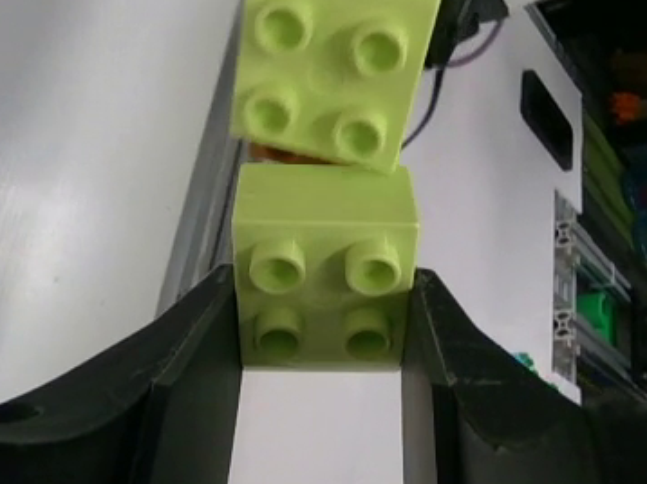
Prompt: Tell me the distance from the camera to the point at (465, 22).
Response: Depth: 13.0 centimeters.

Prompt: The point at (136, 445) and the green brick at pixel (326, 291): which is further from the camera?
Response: That's the green brick at pixel (326, 291).

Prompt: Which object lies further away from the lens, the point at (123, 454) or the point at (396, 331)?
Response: My answer is the point at (396, 331).

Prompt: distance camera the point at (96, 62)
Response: Somewhere near 38.1 centimeters.

